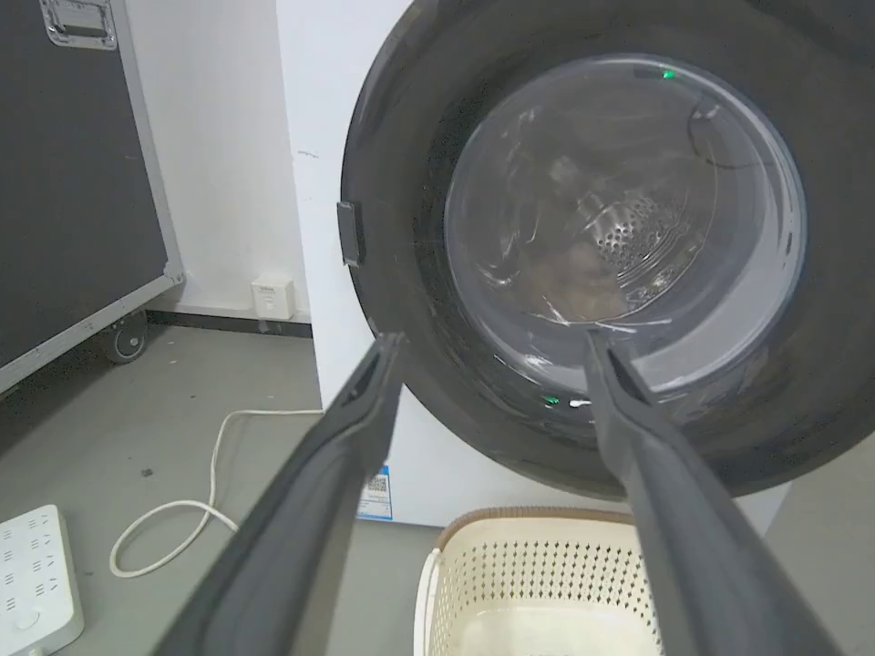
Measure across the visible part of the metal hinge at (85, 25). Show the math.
True span ≈ 12.4 cm
Endpoints: (45, 25), (113, 25)
Span in pixels = 113 - 45 = 68 px
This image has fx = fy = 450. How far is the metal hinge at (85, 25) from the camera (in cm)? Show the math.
Depth = focal length × true span / span in pixels = 450 × 12.4 / 68 = 82.1 cm
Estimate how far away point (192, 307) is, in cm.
117.3
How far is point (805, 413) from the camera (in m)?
0.381
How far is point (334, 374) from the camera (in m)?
0.536
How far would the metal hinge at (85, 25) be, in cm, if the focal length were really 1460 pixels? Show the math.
Depth = focal length × true span / span in pixels = 1460 × 12.4 / 68 = 266.2 cm
